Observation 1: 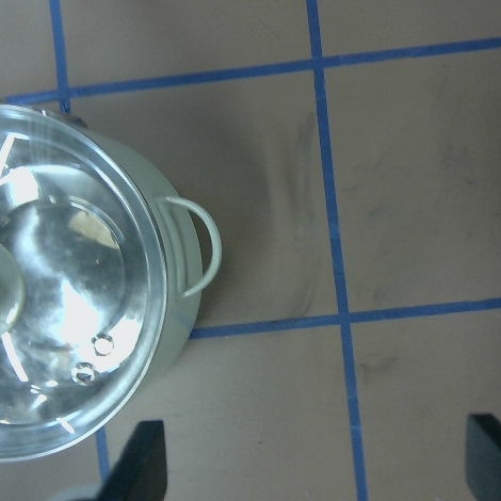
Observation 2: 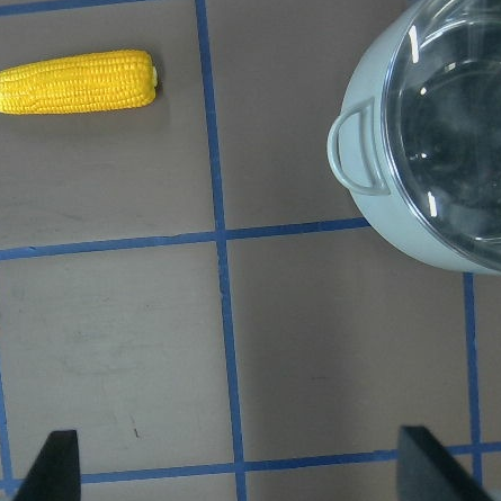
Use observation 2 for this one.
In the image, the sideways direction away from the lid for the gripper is left.
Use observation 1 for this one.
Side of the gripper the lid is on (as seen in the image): left
